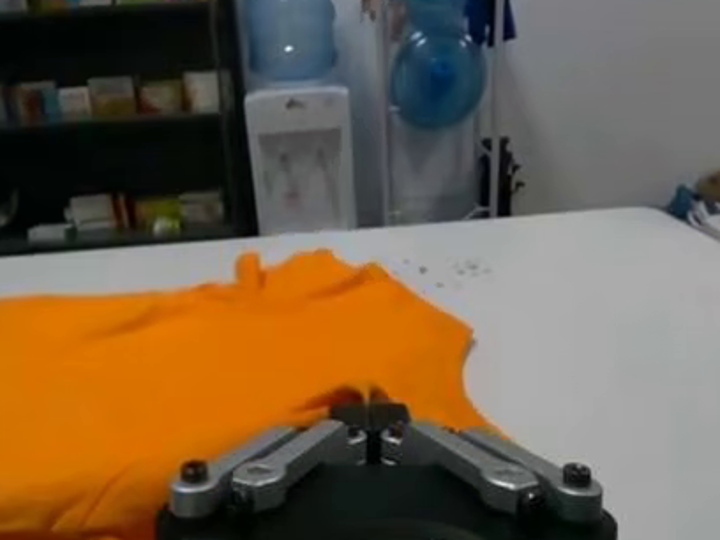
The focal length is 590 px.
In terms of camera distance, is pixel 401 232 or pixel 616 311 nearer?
pixel 616 311

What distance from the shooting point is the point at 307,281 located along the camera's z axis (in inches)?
24.19

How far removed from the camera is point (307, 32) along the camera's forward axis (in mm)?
1645

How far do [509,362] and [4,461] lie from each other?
0.366 m

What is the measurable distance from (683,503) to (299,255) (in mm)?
467

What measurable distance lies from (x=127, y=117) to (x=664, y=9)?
173.0 cm

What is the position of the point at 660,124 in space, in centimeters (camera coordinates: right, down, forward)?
(103.8, -50.2, 205.6)

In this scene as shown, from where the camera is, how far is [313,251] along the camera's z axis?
0.702 metres

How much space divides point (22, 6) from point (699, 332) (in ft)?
6.369

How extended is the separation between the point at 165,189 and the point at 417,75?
3.296ft

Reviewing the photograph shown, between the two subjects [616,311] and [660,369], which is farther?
[616,311]

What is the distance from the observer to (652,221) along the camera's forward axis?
74.1 cm

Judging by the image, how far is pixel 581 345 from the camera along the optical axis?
1.575ft

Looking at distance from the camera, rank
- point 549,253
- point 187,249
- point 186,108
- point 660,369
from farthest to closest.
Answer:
1. point 186,108
2. point 187,249
3. point 549,253
4. point 660,369

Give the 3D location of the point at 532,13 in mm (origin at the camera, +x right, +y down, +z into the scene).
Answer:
(551, -824, 1901)

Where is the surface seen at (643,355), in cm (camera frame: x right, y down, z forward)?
(22.0, 6.7, 46.2)

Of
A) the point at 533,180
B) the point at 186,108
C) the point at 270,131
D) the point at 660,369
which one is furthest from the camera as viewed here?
the point at 533,180

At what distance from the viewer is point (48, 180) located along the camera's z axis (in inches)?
79.20

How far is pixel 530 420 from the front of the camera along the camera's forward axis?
394 millimetres

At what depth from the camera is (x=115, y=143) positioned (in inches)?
77.92

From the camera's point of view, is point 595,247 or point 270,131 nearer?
point 595,247

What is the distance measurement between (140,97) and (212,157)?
0.985 ft

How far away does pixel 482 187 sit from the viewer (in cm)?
202.6
